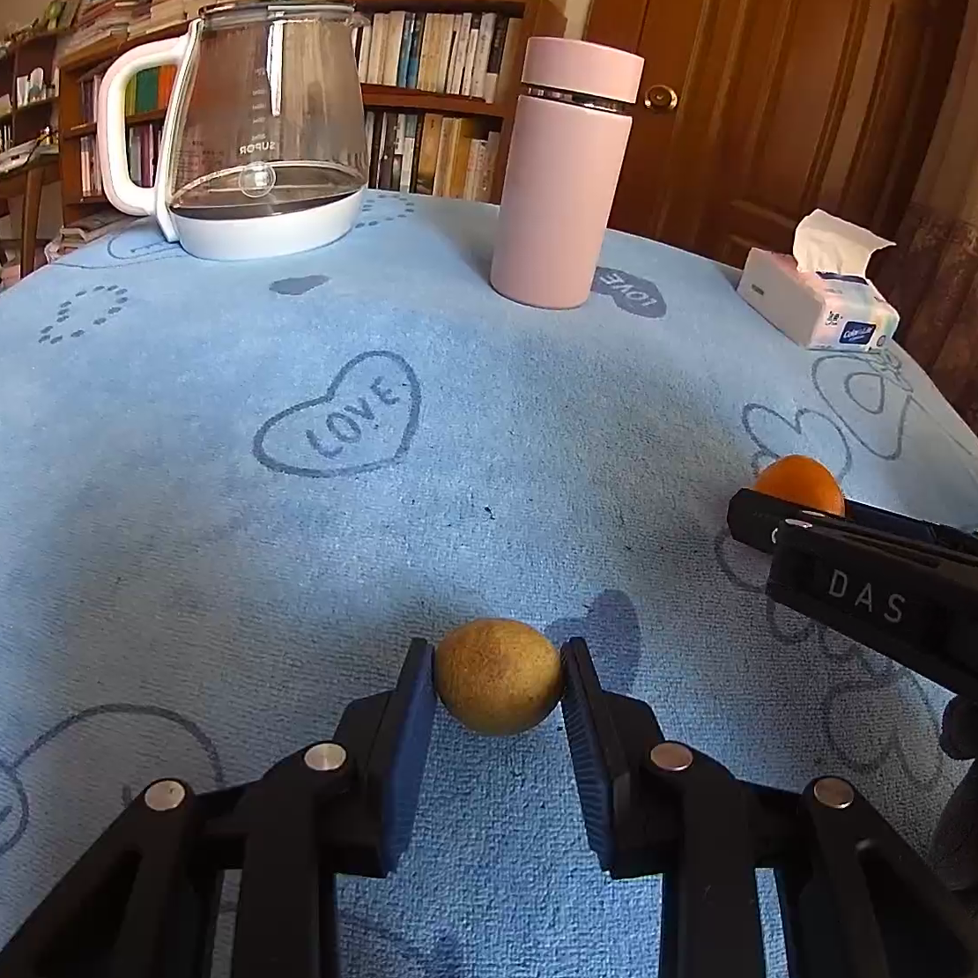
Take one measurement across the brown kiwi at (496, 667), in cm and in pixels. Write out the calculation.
True size ≈ 2.6 cm
Endpoints: (496, 618), (496, 736)
Size in pixels = 736 - 618 = 118 px
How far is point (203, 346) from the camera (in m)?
0.22
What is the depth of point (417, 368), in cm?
23.2
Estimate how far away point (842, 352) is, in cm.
36.2
